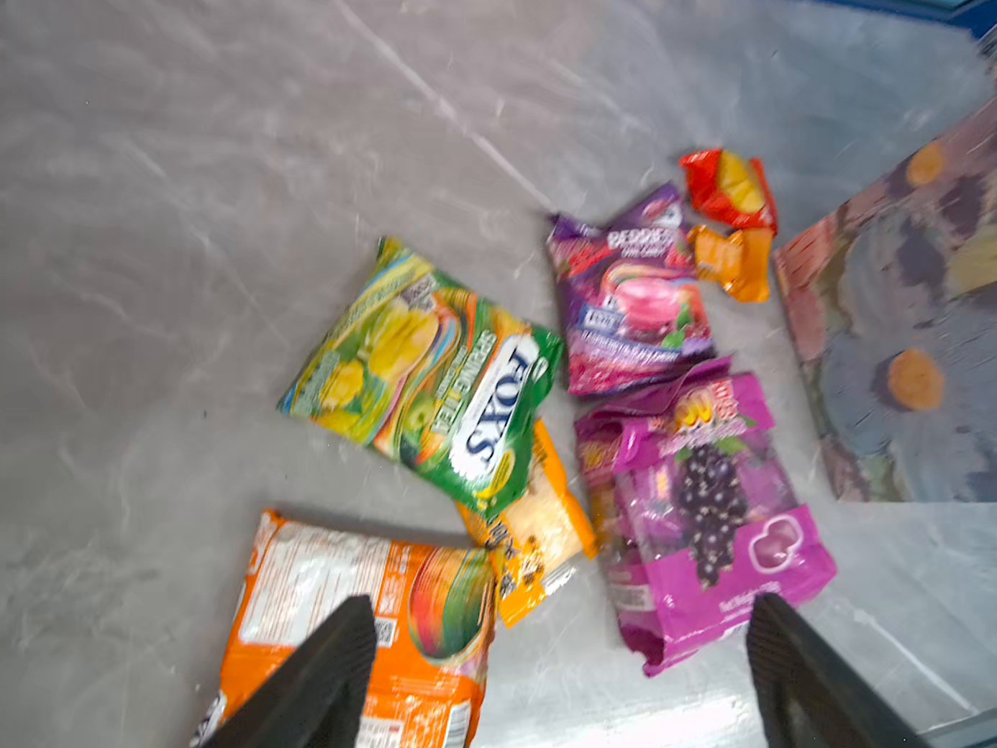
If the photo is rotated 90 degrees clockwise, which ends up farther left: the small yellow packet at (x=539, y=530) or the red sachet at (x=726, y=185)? The small yellow packet.
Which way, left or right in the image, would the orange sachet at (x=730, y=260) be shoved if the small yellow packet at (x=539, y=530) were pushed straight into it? Right.
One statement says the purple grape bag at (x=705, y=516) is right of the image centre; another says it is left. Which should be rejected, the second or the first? The second.
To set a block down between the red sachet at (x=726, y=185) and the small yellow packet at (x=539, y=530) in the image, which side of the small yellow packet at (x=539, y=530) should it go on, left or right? Right.
